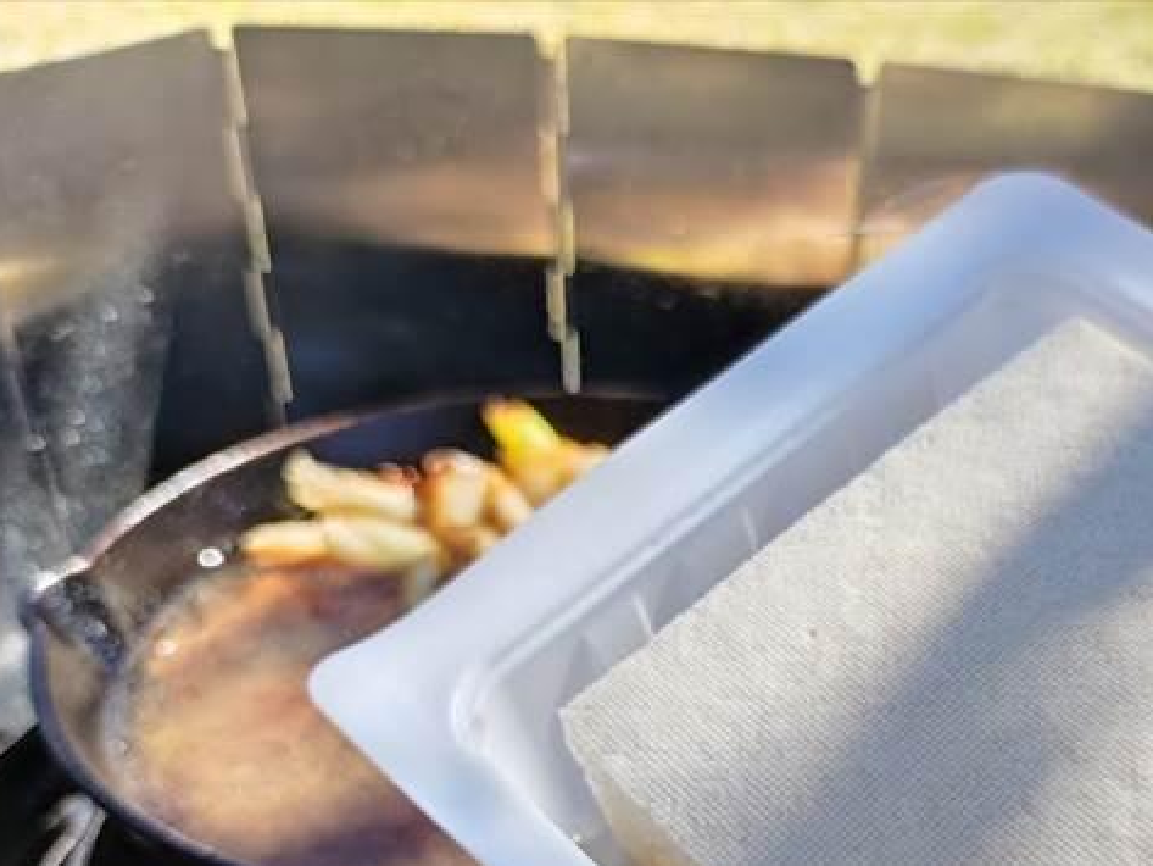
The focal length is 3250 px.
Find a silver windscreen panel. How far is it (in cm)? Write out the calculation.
Pixel: (118, 262)
Endpoints: (88, 57), (147, 481)
Apparent size = √((147 - 88)² + (481 - 57)²) = 428 px
Actual size ≈ 11.4 cm
Depth = focal length × actual size / apparent size = 3250 × 11.4 / 428 = 86.6 cm
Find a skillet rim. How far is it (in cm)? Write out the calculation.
Pixel: (159, 503)
Endpoints: (159, 845), (374, 406)
Apparent size = √((374 - 159)² + (845 - 406)²) = 489 px
Actual size ≈ 12.0 cm
Depth = focal length × actual size / apparent size = 3250 × 12.0 / 489 = 79.8 cm
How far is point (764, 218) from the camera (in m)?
0.89
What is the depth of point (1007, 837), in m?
0.64
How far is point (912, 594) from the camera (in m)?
0.68
